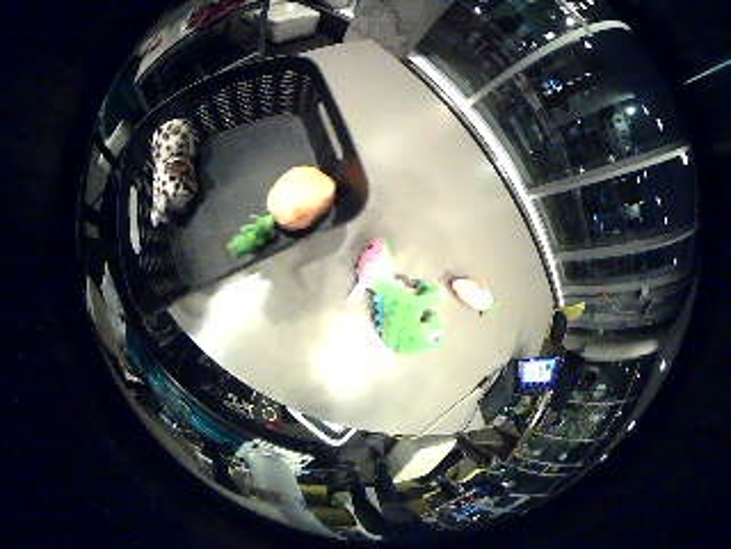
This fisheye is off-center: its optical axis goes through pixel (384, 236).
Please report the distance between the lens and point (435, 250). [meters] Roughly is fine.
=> 0.41
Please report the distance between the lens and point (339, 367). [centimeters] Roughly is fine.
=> 27
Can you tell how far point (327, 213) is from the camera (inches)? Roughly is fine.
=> 12
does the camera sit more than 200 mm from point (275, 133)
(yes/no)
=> Yes.
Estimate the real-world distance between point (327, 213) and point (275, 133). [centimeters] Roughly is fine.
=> 20
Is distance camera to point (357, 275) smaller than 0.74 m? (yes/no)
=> Yes.
